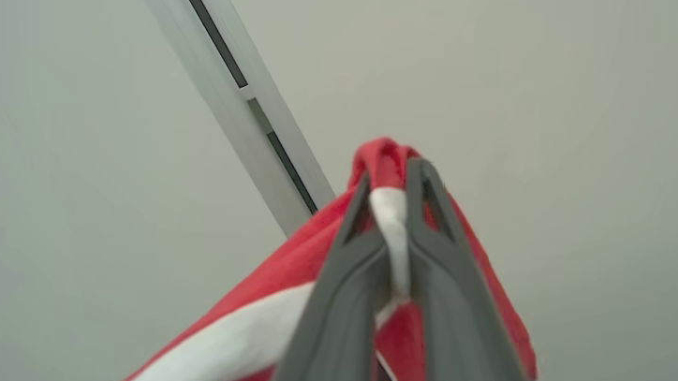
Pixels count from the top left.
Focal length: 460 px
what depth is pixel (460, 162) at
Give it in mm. 505mm
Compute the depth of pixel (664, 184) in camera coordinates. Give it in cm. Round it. 46cm
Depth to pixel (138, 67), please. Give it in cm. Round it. 55cm
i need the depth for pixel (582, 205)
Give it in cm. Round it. 49cm
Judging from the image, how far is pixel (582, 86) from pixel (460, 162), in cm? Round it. 15cm
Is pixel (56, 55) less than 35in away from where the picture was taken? yes
